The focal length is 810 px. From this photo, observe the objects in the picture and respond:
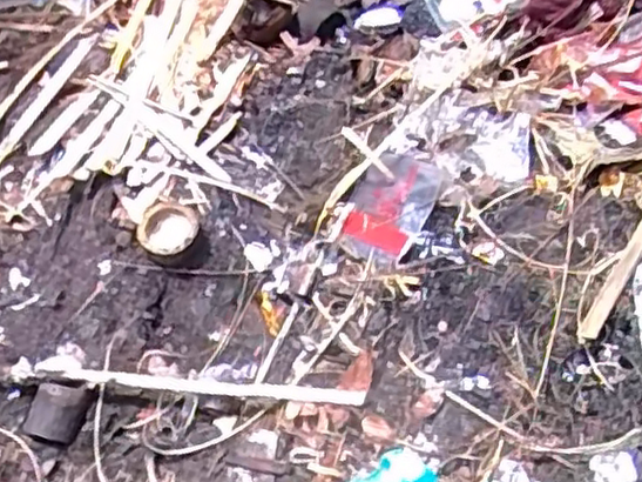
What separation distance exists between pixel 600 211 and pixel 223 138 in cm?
64.8

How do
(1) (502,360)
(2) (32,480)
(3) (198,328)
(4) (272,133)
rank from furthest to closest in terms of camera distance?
(4) (272,133) → (3) (198,328) → (2) (32,480) → (1) (502,360)

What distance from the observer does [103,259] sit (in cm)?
126.0

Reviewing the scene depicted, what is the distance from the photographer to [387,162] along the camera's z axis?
45.32 inches

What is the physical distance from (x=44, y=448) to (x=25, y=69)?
75.2 cm

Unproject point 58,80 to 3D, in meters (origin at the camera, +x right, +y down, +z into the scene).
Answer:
(-0.466, -0.284, 1.480)

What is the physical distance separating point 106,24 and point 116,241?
22.29 inches

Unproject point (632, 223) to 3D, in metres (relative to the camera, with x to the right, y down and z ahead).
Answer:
(0.384, -0.021, 0.984)

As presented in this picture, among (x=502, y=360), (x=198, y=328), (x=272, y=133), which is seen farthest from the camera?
(x=272, y=133)

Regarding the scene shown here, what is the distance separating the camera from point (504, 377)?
924 millimetres

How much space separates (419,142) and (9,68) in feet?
2.61

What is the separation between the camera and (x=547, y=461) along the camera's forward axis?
2.869 feet

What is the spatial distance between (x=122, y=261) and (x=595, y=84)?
0.73 m

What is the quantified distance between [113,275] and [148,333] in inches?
4.63

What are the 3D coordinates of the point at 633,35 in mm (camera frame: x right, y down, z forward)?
(443, -291, 1135)

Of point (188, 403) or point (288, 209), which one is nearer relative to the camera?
point (188, 403)

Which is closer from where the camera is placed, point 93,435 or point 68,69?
point 93,435

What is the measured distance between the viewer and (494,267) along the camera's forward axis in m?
1.00

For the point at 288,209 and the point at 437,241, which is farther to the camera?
the point at 288,209

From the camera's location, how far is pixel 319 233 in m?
1.17

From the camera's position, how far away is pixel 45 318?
3.911ft

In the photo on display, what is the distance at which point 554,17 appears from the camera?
1.19 meters

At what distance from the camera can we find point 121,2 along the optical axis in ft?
5.59
